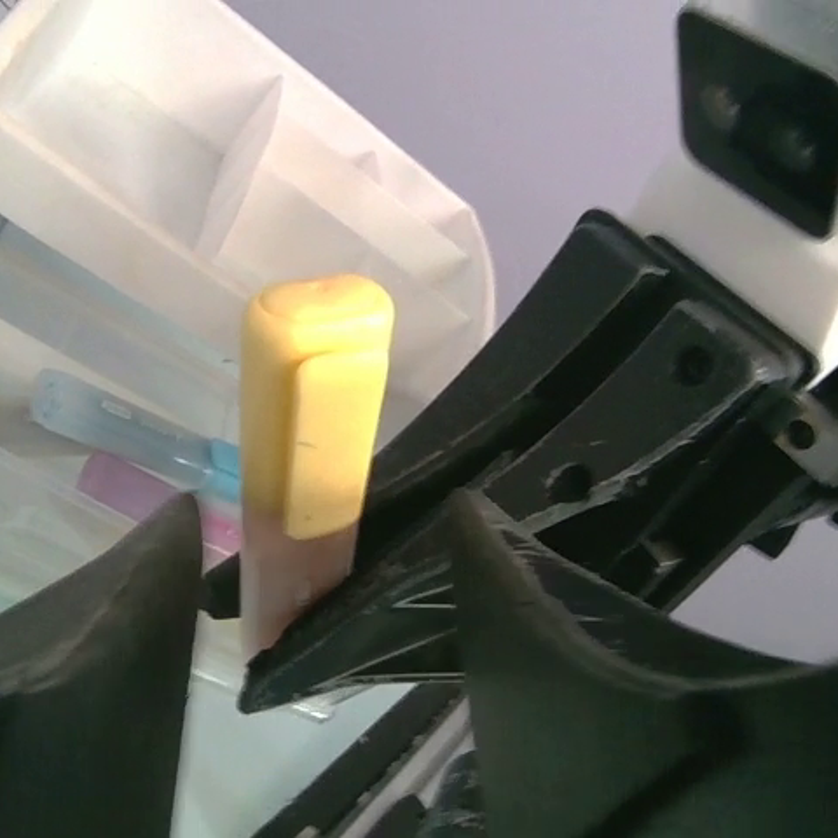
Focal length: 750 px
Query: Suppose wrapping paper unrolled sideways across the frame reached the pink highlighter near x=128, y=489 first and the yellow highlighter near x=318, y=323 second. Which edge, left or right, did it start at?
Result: left
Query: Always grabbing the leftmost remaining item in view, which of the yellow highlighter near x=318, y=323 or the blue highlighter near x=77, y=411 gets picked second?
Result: the yellow highlighter
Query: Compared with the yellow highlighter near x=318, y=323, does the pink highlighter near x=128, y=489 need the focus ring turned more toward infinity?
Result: yes
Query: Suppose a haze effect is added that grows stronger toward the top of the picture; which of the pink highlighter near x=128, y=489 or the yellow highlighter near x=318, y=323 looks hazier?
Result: the yellow highlighter
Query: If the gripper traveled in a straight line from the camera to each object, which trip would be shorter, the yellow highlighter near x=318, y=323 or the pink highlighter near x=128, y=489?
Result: the yellow highlighter
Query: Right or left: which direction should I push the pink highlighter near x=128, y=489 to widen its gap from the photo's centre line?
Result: left
